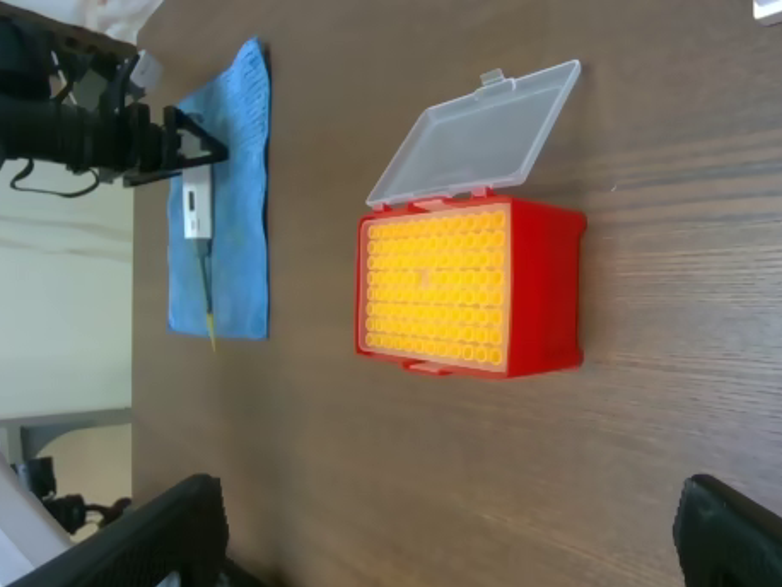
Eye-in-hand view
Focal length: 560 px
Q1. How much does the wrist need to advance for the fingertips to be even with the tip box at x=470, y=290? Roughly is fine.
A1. 7in

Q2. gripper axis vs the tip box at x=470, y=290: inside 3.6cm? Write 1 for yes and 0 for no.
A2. 0

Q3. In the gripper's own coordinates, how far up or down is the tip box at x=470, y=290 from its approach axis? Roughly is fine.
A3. 2in down

